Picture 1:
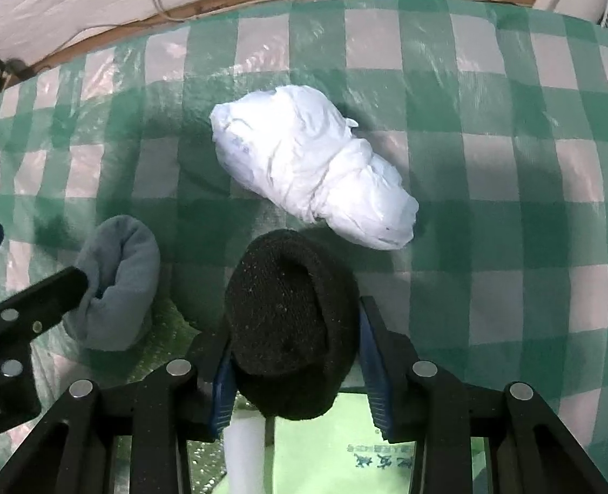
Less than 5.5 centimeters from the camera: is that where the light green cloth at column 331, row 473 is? No
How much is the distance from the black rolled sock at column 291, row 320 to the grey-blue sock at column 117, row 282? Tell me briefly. Roughly 9 centimeters.
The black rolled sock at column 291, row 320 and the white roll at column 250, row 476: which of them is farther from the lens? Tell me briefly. My answer is the white roll.
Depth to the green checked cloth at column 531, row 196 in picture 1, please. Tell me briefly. 14 centimeters.
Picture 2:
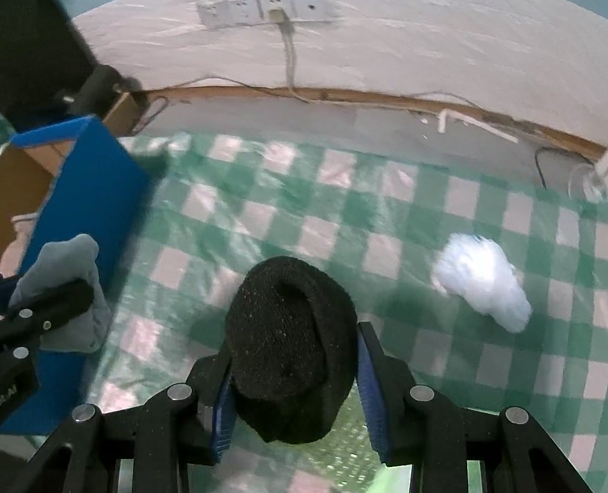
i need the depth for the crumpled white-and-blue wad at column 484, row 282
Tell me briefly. I'd say 22 centimeters.
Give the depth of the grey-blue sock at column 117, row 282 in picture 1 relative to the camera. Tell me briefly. Looks like 14 centimeters.
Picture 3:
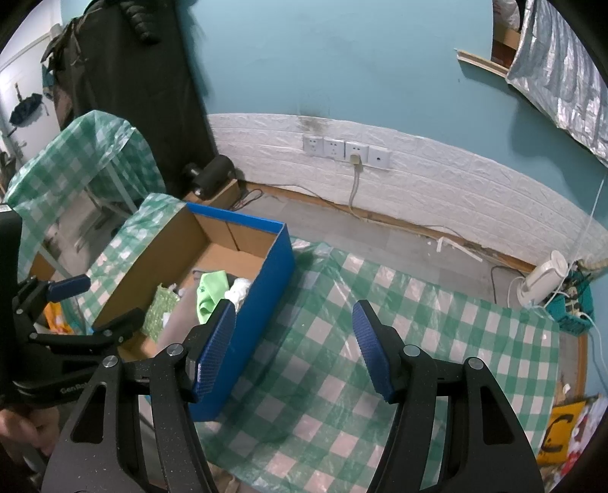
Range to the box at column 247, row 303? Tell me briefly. Looks like 28 centimeters.
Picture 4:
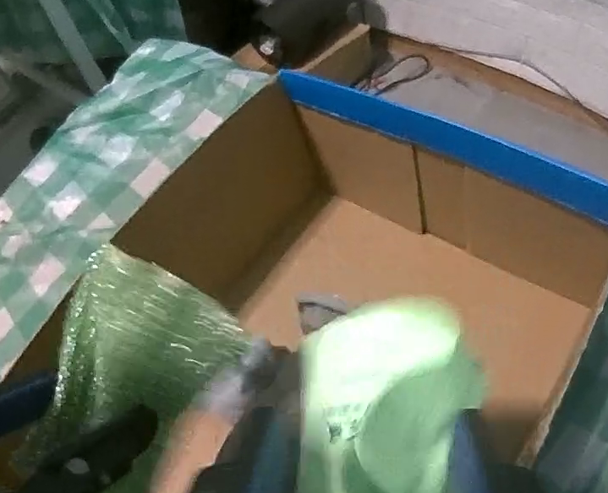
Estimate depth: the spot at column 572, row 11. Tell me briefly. Depth: 69 centimeters.
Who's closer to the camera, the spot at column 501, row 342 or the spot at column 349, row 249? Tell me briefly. The spot at column 501, row 342 is nearer.
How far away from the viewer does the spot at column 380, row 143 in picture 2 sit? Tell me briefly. It's roughly 78 centimeters from the lens.
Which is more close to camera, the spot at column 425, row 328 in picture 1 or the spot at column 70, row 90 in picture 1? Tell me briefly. The spot at column 425, row 328 in picture 1, it seems.
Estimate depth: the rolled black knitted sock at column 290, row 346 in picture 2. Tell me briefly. Somewhere near 10 centimeters.
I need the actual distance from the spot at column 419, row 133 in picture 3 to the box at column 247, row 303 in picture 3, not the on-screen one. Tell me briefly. Around 72 centimeters.
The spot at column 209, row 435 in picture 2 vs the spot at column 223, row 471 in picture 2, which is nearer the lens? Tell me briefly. I'd say the spot at column 209, row 435 in picture 2.
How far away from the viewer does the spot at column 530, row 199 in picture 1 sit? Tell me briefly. Maybe 14 centimeters.
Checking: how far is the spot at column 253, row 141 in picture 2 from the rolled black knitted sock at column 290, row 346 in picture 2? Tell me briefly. About 27 centimeters apart.
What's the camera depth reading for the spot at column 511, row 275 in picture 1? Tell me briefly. Roughly 14 centimeters from the viewpoint.
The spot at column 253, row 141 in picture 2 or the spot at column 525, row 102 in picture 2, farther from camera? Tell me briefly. The spot at column 525, row 102 in picture 2 is further.
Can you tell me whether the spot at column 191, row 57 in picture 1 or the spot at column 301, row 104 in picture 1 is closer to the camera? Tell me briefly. The spot at column 301, row 104 in picture 1 is nearer the lens.
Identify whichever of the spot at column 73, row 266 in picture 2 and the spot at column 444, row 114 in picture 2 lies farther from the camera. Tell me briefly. The spot at column 444, row 114 in picture 2 lies farther out.
